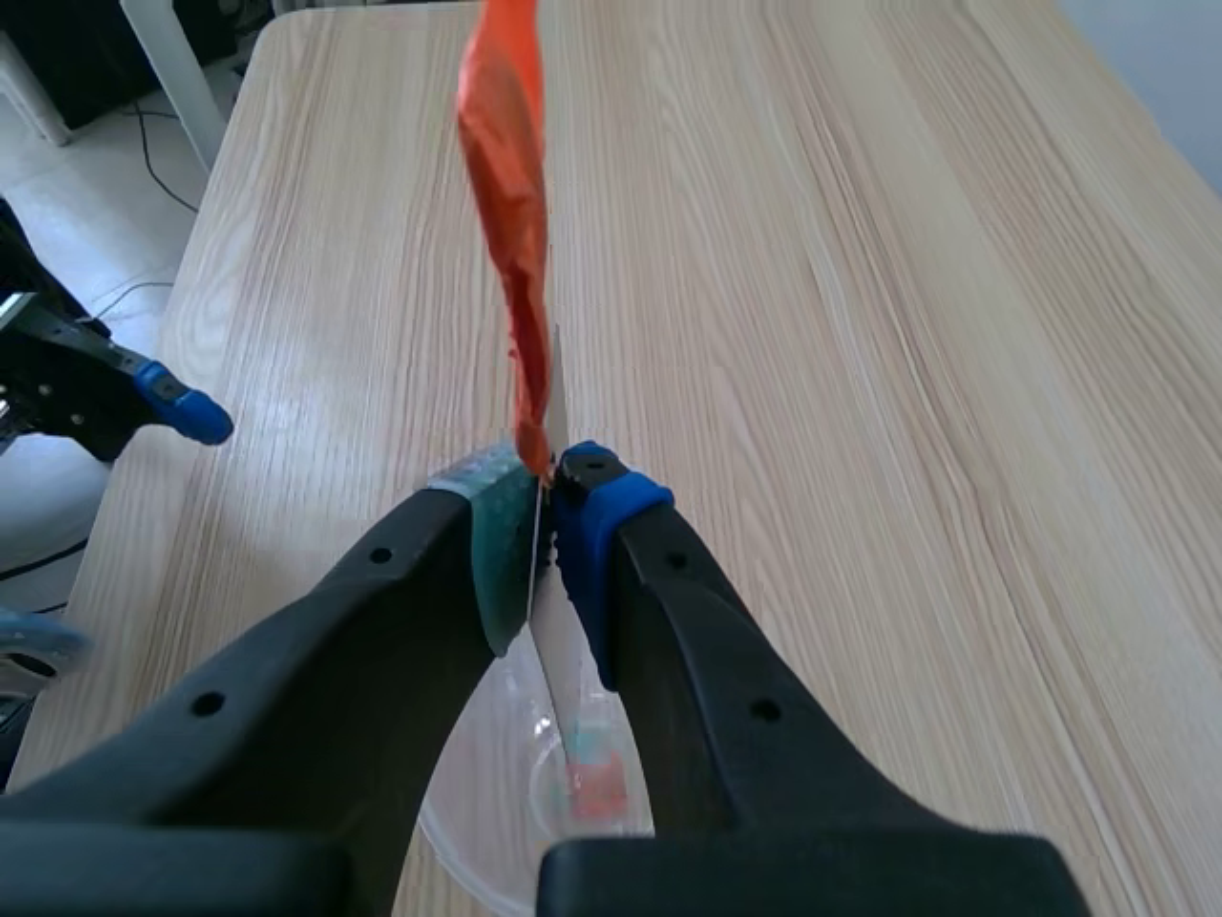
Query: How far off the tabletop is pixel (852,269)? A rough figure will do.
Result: About 0 centimeters.
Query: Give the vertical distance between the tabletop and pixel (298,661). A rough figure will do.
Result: About 22 centimeters.
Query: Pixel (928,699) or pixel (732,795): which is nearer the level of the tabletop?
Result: Pixel (928,699).
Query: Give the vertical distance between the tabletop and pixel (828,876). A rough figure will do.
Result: About 24 centimeters.
